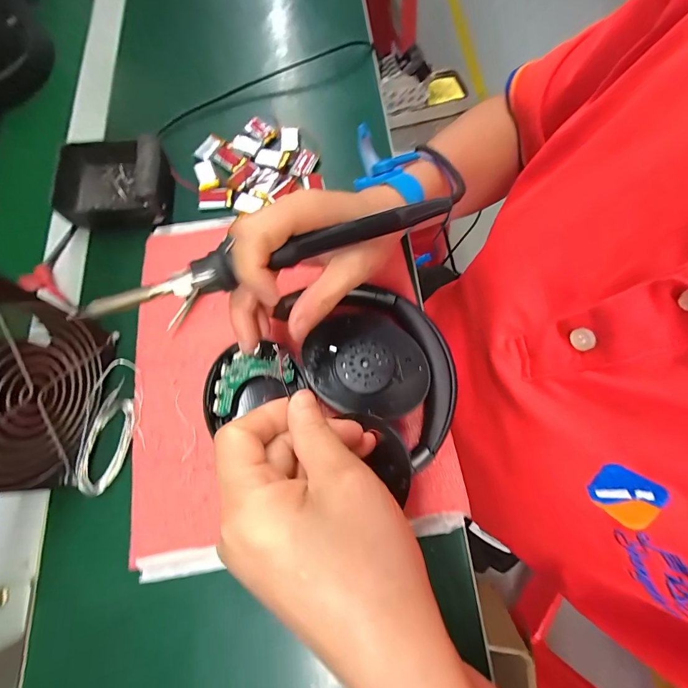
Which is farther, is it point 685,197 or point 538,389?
point 538,389

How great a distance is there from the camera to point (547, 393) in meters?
0.204

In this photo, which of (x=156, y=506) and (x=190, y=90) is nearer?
(x=156, y=506)

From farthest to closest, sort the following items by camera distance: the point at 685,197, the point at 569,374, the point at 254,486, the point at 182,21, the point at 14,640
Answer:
the point at 182,21 > the point at 14,640 > the point at 569,374 > the point at 685,197 > the point at 254,486

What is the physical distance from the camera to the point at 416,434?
0.844 ft

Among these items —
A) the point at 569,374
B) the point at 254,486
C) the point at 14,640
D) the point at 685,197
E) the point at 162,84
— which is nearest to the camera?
the point at 254,486

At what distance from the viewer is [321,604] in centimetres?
11.2

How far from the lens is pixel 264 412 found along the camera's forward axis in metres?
0.165

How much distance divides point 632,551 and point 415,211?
0.198 meters

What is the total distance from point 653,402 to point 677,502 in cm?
4.2

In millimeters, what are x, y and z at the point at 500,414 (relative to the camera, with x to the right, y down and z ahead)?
(105, 48, 239)

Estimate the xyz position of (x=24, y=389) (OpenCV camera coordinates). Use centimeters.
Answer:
(-19.8, 2.8, 21.0)

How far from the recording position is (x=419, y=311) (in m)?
0.264

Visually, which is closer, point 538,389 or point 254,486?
point 254,486

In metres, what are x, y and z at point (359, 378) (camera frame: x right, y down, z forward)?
(0.010, 0.024, 0.241)

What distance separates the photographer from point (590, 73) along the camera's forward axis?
224 millimetres

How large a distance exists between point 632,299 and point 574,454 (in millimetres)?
82

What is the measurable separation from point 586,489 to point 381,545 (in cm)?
12.6

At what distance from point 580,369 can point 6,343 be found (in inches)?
12.56

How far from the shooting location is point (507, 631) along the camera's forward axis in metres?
0.596

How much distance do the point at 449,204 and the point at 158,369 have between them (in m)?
0.243

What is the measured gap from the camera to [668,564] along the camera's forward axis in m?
0.153

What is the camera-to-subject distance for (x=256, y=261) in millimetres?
173
